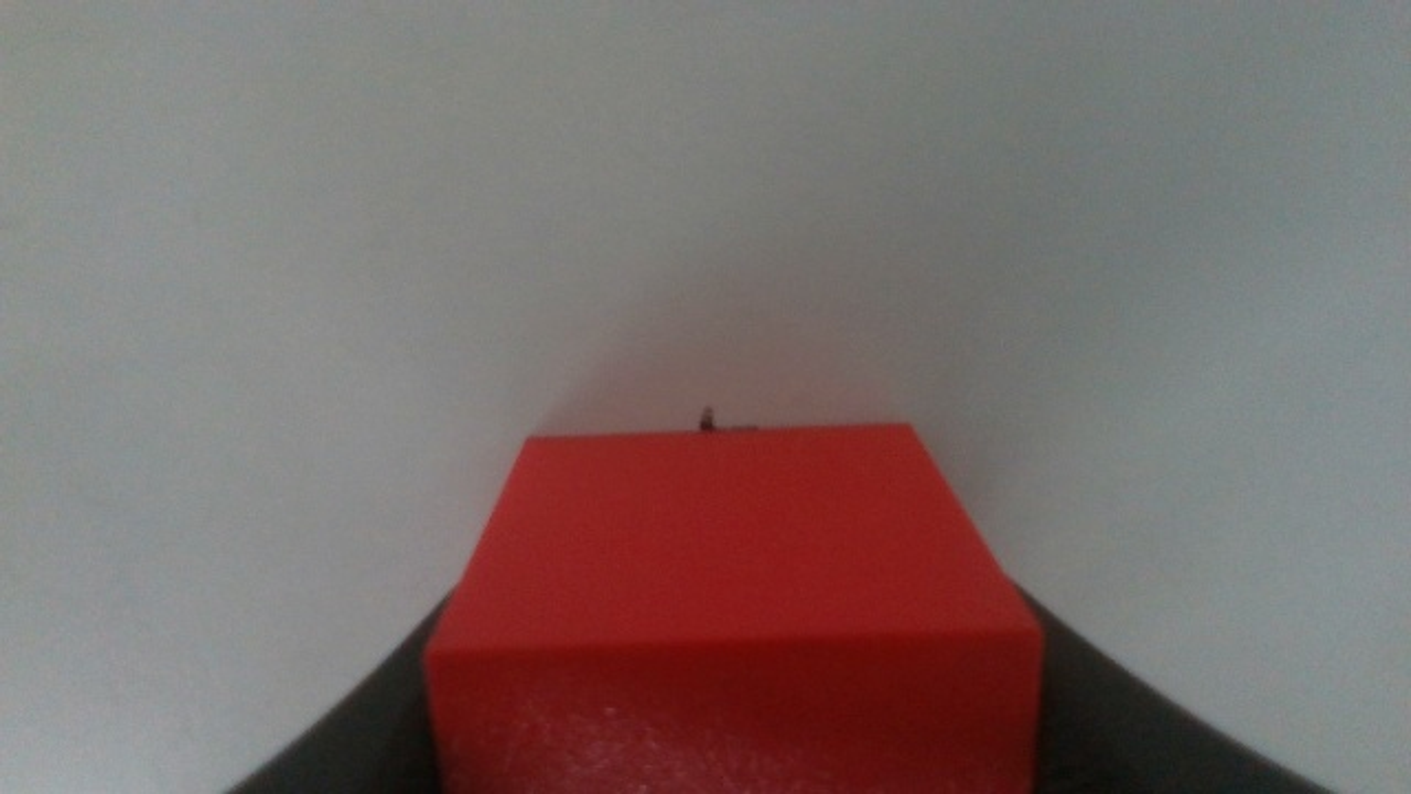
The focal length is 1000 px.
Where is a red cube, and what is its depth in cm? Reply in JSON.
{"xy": [735, 607], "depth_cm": 8.8}
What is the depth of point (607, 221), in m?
0.121
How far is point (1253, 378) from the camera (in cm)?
13.2
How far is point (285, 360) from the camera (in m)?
0.122
